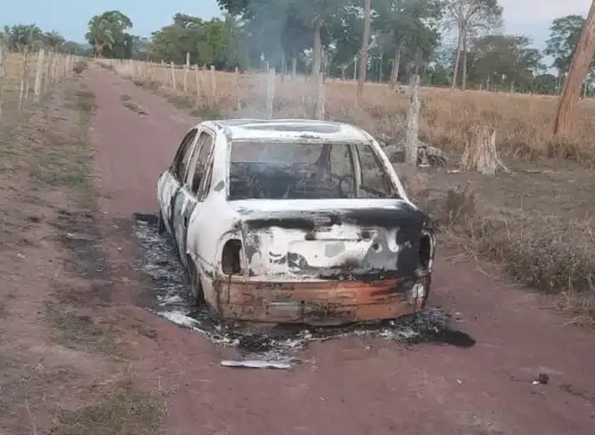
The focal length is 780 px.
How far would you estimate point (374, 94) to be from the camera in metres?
34.6

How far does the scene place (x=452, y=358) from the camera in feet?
16.9

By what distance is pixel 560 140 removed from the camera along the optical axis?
16.4 metres

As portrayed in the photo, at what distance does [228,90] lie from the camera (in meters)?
30.6

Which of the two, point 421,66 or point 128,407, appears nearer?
point 128,407

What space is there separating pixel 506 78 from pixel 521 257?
6988cm

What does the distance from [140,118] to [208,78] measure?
11323 millimetres

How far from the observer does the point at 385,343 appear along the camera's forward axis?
535 centimetres

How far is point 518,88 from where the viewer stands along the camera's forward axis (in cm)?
7130

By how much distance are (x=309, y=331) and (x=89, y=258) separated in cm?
277

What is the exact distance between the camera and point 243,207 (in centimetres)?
534

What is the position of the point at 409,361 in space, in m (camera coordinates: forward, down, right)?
(5.04, 0.93, 0.72)

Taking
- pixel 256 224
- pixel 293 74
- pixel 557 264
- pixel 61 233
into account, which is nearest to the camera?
pixel 256 224

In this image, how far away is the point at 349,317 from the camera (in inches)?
210

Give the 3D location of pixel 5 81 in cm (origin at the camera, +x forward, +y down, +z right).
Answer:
(3432, -595, -1275)

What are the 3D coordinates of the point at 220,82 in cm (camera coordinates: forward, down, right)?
(3584, -614, -354)

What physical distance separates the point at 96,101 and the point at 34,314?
26297mm

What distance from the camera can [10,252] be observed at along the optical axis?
703 cm

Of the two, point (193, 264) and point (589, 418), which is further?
point (193, 264)

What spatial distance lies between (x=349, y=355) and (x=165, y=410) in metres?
1.46

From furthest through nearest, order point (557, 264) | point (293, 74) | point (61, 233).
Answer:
point (293, 74), point (61, 233), point (557, 264)

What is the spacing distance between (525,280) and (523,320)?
1050mm

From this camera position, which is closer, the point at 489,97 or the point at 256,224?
the point at 256,224
